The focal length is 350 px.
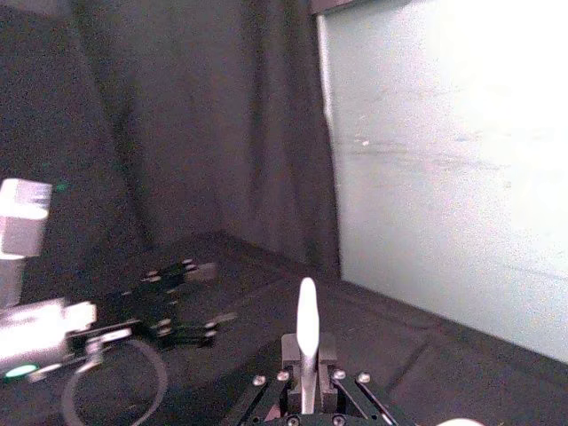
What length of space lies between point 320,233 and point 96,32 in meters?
0.67

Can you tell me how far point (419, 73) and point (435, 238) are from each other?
35.2cm

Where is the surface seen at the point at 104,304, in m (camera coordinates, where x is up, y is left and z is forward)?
(-0.092, 0.180, 0.349)

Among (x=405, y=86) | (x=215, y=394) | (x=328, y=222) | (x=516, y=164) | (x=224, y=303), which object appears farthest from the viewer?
(x=328, y=222)

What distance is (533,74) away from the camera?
564mm

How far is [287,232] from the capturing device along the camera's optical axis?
95.4 centimetres

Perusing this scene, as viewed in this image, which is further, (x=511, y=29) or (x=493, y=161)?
(x=493, y=161)

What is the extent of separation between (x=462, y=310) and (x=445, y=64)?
523mm

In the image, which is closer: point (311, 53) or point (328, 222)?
point (311, 53)

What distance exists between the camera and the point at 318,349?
14.4 centimetres

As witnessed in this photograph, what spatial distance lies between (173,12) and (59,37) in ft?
0.72

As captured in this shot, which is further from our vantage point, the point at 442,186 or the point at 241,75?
the point at 241,75

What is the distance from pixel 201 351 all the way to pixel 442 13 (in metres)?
0.70

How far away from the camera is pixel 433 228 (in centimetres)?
77.1

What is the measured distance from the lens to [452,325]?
0.45 meters

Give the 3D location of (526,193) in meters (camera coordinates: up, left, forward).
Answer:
(0.037, -0.436, 0.621)

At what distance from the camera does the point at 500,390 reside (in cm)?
35.2

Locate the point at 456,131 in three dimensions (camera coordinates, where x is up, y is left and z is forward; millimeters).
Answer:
(160, -337, 677)

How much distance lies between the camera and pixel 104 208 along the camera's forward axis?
0.75 meters

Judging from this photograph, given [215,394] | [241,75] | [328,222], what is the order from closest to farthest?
[215,394], [241,75], [328,222]

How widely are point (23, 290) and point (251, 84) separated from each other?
2.150ft

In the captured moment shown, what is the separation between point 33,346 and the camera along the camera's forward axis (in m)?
0.29

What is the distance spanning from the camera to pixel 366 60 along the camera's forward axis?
771mm
